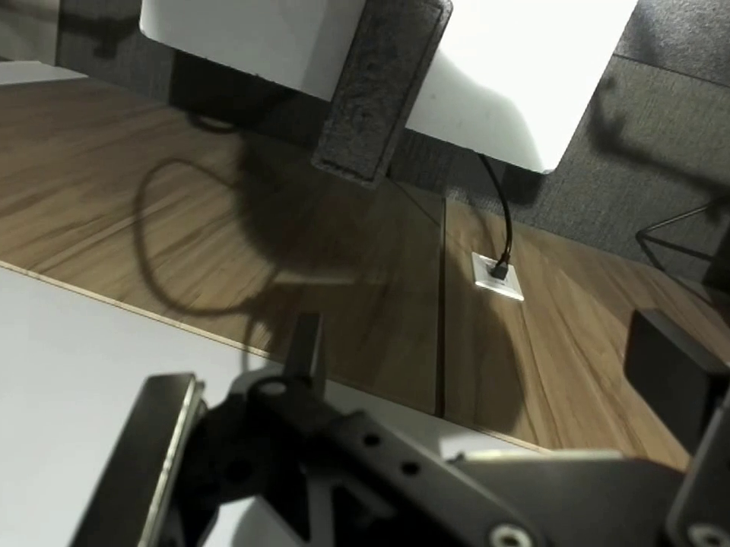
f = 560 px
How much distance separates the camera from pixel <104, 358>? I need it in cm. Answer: 49.6 cm
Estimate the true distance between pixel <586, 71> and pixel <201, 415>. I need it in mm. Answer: 328 mm
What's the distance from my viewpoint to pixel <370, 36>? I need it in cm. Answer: 34.2 cm
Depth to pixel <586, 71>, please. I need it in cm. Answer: 34.4 cm
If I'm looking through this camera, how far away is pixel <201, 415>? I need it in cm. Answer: 10.8 cm
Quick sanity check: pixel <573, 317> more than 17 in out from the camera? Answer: yes
